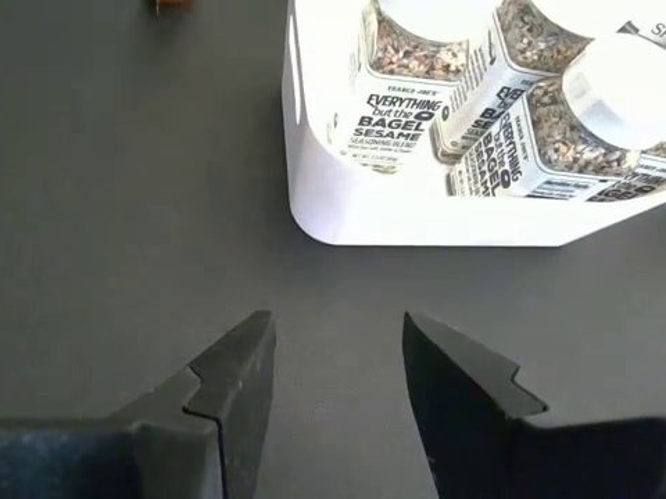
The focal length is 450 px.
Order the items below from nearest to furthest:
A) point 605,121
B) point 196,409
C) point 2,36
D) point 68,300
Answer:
point 196,409, point 605,121, point 68,300, point 2,36

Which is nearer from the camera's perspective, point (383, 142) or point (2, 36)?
point (383, 142)

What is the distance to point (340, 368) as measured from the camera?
21.0 centimetres

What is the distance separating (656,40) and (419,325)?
16.8 cm

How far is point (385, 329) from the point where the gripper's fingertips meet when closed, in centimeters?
11.9

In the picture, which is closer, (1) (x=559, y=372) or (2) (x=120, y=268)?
(2) (x=120, y=268)

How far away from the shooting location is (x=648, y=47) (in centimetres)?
17.2

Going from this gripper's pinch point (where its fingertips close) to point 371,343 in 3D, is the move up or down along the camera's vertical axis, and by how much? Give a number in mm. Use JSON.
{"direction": "down", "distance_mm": 26}

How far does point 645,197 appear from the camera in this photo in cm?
20.1

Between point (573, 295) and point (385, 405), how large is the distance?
13.0 cm

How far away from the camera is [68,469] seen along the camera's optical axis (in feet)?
0.110

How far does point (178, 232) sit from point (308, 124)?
0.317 ft

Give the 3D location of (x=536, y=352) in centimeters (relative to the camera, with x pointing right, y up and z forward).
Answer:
(10.4, -5.3, 24.0)

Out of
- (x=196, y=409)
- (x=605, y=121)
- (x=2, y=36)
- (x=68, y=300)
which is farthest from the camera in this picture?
(x=2, y=36)

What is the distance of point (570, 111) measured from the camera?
0.543 feet

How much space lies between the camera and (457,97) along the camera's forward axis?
0.233 m

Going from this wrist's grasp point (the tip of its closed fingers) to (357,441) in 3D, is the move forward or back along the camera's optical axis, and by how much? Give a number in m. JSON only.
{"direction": "forward", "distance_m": 0.089}

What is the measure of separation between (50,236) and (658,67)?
0.842 feet

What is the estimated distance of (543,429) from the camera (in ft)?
0.189

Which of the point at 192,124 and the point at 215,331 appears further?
the point at 192,124

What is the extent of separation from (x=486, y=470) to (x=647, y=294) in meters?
0.258

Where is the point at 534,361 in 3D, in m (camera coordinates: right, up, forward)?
(0.103, -0.057, 0.238)

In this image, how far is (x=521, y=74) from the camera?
20.0 centimetres

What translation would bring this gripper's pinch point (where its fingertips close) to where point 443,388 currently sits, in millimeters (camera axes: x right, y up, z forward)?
(20, -7, -24)

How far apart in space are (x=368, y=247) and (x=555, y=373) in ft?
0.377

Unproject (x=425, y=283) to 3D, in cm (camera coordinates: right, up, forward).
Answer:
(4.7, -1.8, 24.0)

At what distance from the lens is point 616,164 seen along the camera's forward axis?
178 millimetres
